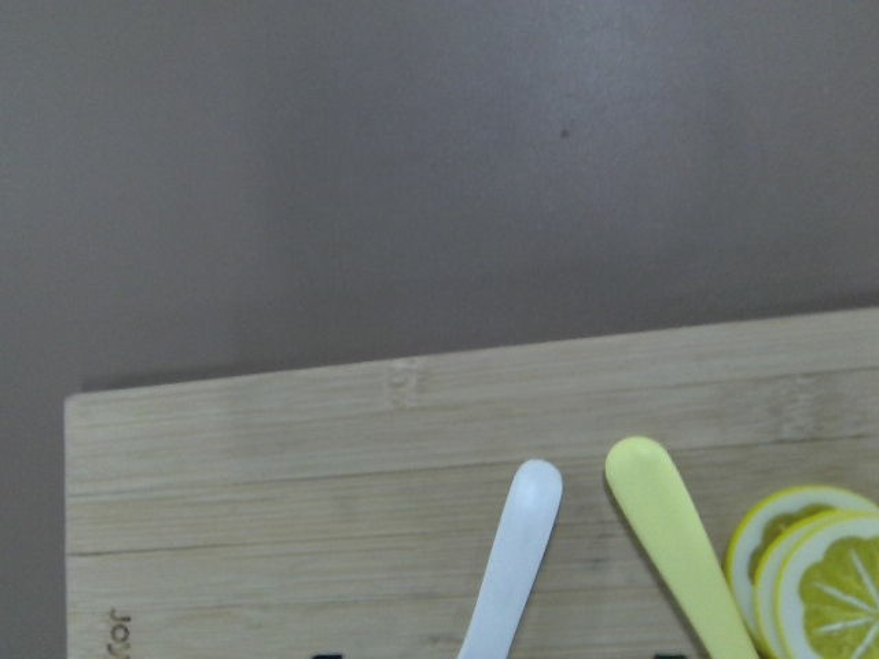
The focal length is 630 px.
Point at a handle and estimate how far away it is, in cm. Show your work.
Location: (646, 481)
Endpoints: (655, 566), (709, 539)
Size in the image = √((709 − 655)² + (566 − 539)²) = 60 px
Real size ≈ 1.9 cm
Distance from the camera = focal length × real size / size in the image = 630 × 1.9 / 60 = 19.9 cm
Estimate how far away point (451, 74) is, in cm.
26.7
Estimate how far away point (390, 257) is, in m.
0.261
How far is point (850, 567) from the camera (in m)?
0.192
